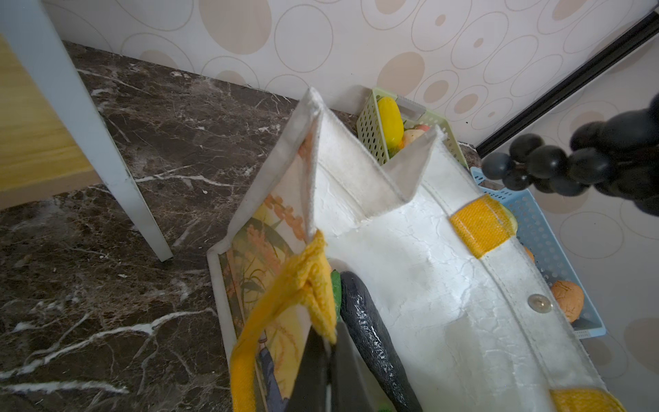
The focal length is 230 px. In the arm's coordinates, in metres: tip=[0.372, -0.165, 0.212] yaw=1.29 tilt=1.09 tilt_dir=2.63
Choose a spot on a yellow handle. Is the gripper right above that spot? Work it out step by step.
Yellow handle: pixel (306, 285)
Where the gripper would land: (248, 357)
Offset right in the picture ≈ -0.017 m (measured parallel to the ground, though from here the point appears right of the landing spot)
Offset up in the picture ≈ 0.013 m
Picture right, in the arm's axes = (cos(yaw), sin(yaw)) = (cos(1.29), sin(1.29)) = (0.277, 0.961)
Picture up, in the arm's axes = (-sin(yaw), cos(yaw)) = (-0.961, 0.277)
Move = offset right × picture right + offset up × picture up = -0.017 × (0.277, 0.961) + 0.013 × (-0.961, 0.277) = (-0.017, -0.013) m
Target = tip + move = (0.372, -0.165) + (-0.017, -0.013) = (0.355, -0.178) m
Distance to move = √((-0.017)² + (-0.013)²) = 0.021 m
Lined up (within 0.02 m)? 0.021 ≥ 0.02, so no
